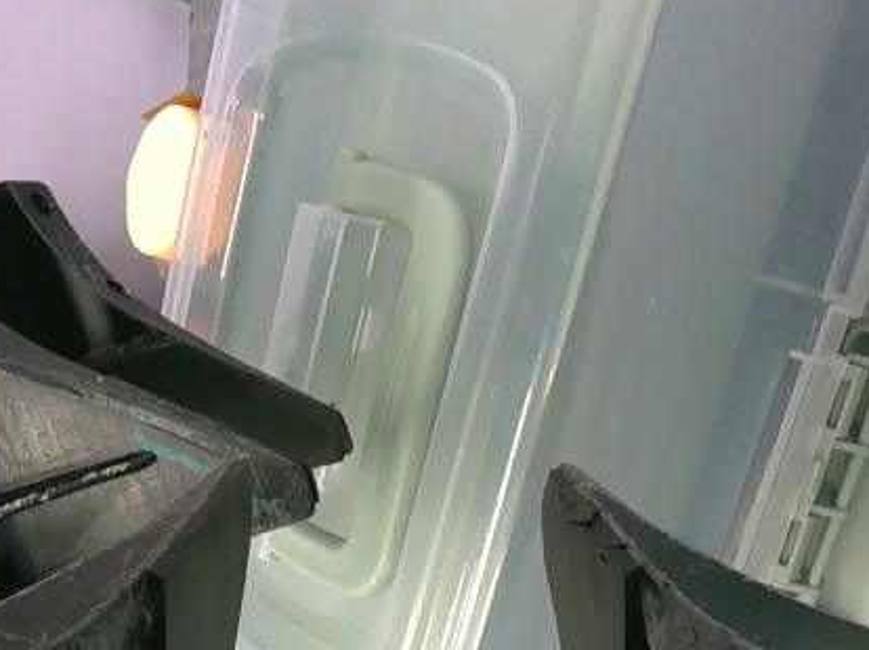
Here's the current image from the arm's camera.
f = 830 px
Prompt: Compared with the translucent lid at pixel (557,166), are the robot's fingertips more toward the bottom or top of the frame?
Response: Bottom

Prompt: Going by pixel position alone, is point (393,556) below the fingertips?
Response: Yes

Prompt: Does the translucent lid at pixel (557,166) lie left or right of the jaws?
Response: Right

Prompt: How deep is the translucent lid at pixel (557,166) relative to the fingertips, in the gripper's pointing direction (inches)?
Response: 3.4 in

